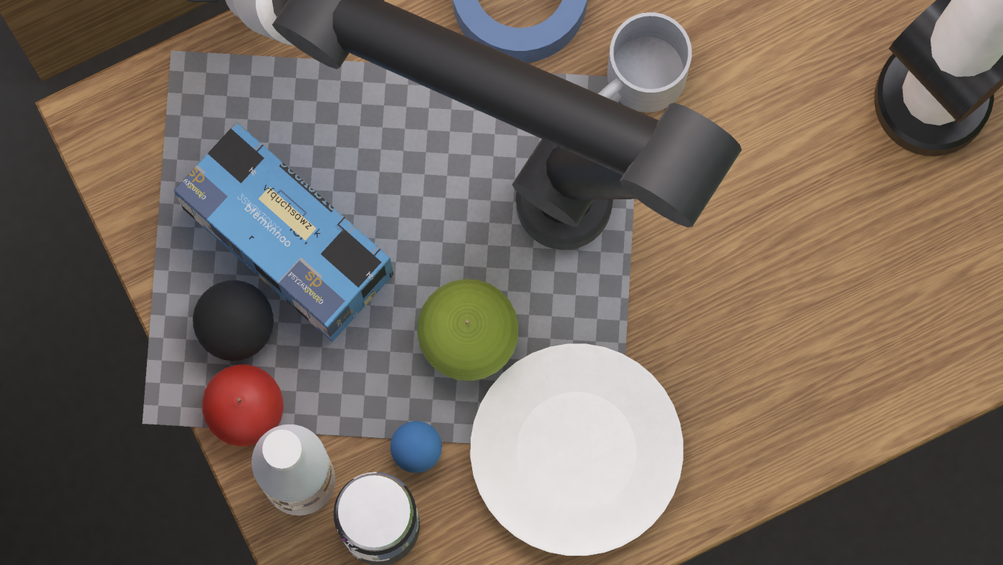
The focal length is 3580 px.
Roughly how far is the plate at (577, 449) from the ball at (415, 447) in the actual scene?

0.5 feet

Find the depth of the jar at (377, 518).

9.3 feet

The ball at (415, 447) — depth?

9.6 feet

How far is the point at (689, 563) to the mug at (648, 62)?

3.3 feet

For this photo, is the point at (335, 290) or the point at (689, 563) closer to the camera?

The point at (335, 290)

